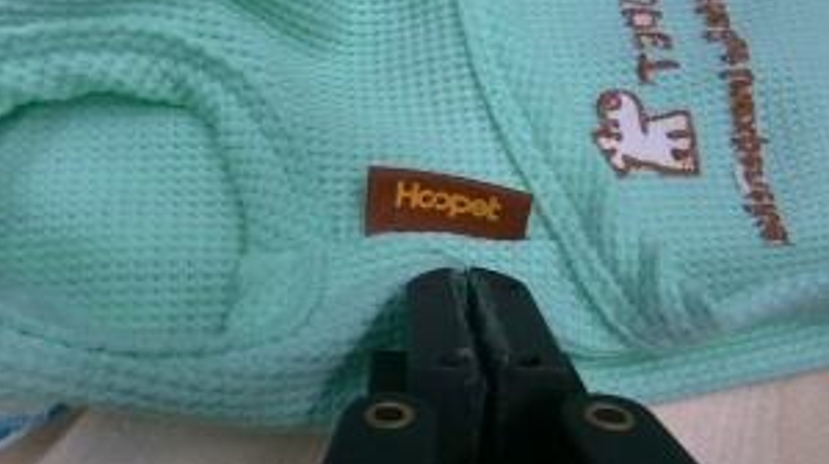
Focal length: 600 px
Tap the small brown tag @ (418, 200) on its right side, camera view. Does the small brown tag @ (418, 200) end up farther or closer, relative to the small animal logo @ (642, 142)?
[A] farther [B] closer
[A]

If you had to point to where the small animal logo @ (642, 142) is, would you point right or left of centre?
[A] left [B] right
[B]

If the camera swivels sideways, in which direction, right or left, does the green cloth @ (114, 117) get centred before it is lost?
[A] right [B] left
[B]

